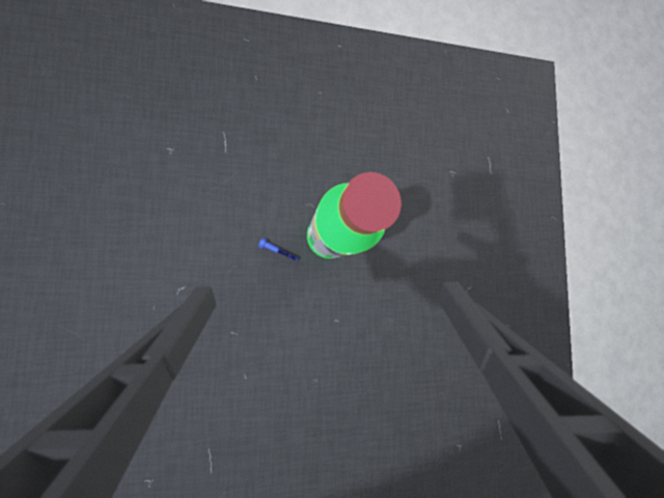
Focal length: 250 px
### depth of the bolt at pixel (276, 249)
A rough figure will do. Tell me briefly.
The camera is 24 cm from the bolt at pixel (276, 249).

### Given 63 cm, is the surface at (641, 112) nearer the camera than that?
no

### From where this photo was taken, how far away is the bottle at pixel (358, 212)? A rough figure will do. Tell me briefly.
The bottle at pixel (358, 212) sits about 13 cm away.

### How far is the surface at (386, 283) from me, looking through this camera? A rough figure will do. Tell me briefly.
Close to 26 cm.

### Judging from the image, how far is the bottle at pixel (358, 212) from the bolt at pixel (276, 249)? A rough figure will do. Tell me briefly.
They're about 13 cm apart.

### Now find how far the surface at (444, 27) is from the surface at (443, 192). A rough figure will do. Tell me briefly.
I get 155 cm.

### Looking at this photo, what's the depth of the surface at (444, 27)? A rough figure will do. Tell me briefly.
The camera is 131 cm from the surface at (444, 27).

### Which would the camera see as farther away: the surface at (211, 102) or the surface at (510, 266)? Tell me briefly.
The surface at (510, 266) is the more distant one.

